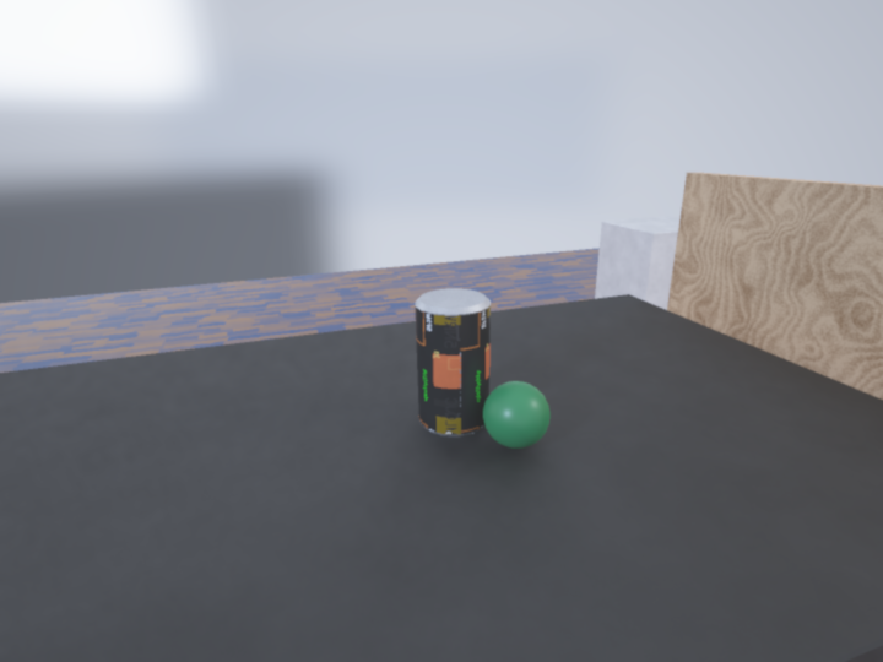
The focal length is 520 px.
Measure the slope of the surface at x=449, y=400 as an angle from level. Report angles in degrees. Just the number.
90

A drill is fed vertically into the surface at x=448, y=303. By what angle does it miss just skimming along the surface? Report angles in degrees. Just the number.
89

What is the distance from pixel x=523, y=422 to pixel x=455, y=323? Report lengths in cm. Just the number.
9.7

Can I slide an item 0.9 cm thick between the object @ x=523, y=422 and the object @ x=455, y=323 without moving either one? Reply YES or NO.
NO

